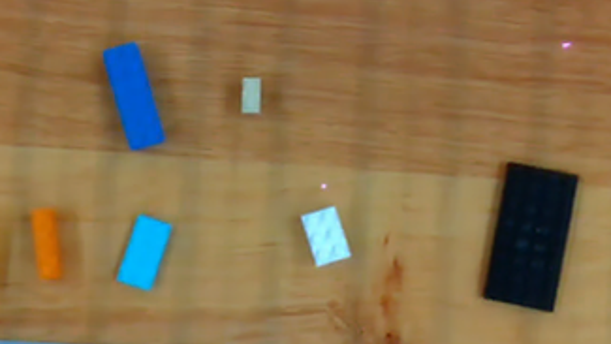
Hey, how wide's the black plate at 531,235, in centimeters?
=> Around 3.3 centimeters.
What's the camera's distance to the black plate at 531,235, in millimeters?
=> Around 391 millimeters.
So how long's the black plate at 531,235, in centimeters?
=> Around 6.4 centimeters.
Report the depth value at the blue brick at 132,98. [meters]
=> Around 0.390 meters.
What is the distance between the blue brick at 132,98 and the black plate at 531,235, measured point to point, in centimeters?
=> Around 19.4 centimeters.
